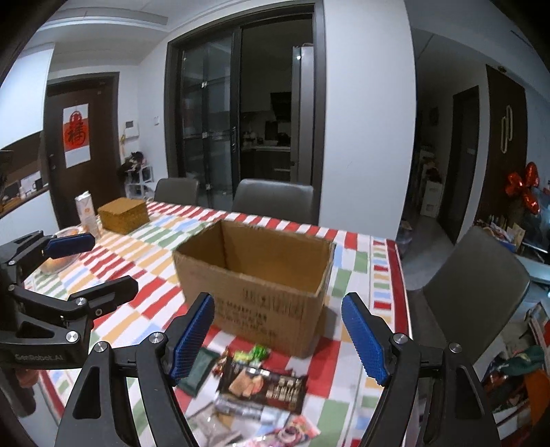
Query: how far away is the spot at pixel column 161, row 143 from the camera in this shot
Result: Roughly 1.83 m from the viewpoint.
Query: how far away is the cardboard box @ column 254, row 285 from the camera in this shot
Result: Roughly 0.26 m from the viewpoint.
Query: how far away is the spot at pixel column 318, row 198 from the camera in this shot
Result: Roughly 1.50 m from the viewpoint.
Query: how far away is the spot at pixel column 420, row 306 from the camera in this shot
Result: Roughly 0.67 m from the viewpoint.
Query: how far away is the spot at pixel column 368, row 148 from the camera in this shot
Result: Roughly 1.20 m from the viewpoint.
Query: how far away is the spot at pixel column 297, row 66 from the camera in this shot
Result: Roughly 1.31 m from the viewpoint.
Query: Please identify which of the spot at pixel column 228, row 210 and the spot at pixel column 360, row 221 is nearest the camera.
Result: The spot at pixel column 360, row 221 sits closer.
